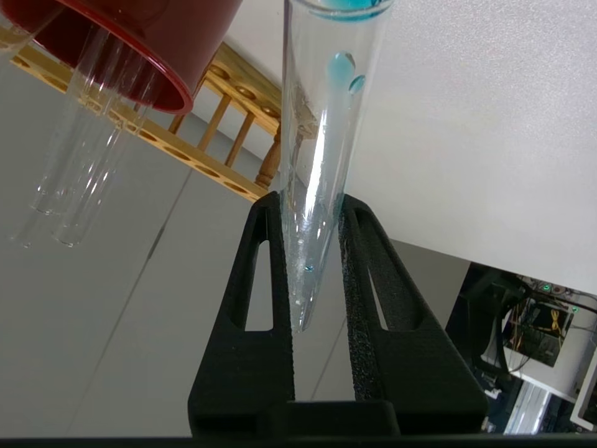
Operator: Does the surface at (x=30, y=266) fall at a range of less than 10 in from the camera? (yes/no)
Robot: no
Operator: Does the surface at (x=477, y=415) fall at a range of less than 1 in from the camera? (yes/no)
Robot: no
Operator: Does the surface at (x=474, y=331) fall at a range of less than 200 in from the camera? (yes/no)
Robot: yes
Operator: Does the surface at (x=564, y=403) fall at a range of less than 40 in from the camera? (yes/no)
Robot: no
